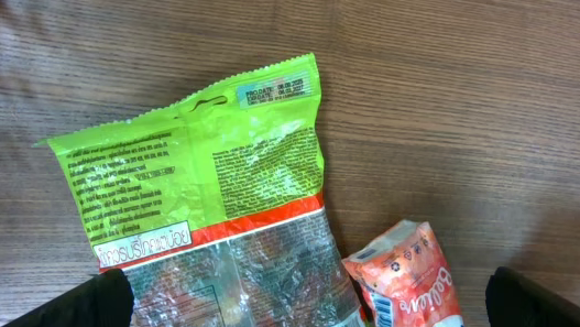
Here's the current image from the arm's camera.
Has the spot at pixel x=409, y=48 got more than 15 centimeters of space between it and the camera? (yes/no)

yes

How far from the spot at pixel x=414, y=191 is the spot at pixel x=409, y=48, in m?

~0.093 meters

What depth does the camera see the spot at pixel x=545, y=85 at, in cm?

~23.9 centimeters

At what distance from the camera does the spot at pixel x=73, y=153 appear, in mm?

~187 millimeters

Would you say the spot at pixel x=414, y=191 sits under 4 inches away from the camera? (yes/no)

no

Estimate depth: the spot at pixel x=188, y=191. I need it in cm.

~19.1 centimeters

